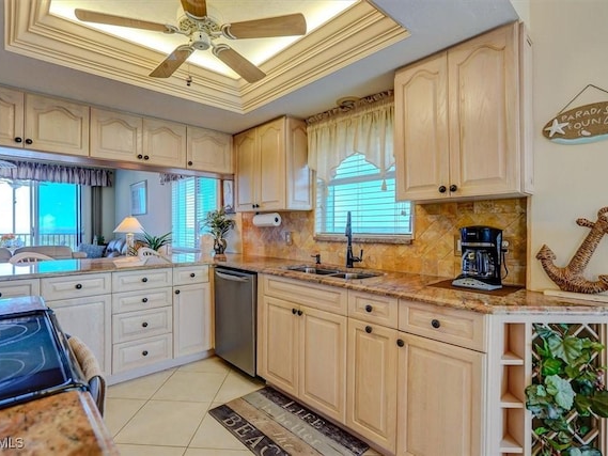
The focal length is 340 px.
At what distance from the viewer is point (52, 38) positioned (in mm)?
1881

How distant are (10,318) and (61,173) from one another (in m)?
7.52

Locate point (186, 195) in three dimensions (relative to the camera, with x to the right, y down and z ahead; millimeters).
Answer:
(-1839, -499, 5164)

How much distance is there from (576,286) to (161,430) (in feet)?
7.71

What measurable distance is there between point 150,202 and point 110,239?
254 centimetres

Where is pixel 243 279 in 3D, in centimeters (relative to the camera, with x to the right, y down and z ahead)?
(-49, 41, 264)

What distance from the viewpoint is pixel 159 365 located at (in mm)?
2780

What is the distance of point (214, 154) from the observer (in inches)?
133

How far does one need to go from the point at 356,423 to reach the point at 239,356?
45.5 inches

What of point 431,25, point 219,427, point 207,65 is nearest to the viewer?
point 431,25

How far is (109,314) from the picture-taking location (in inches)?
98.3

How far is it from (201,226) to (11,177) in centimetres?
470

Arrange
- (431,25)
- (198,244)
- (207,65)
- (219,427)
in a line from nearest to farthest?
(431,25) < (219,427) < (207,65) < (198,244)

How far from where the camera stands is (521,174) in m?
1.66

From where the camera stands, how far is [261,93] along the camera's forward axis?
8.62 ft

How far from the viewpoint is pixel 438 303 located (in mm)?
1537

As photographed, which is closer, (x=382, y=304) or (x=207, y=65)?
(x=382, y=304)

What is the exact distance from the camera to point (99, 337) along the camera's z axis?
2.45 metres

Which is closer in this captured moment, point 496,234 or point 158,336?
point 496,234

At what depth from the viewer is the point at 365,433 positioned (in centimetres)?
185

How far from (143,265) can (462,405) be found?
7.82ft

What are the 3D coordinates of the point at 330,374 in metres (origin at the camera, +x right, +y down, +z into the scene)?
(0.16, 0.88, 2.03)

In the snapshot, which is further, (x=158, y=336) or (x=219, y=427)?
(x=158, y=336)
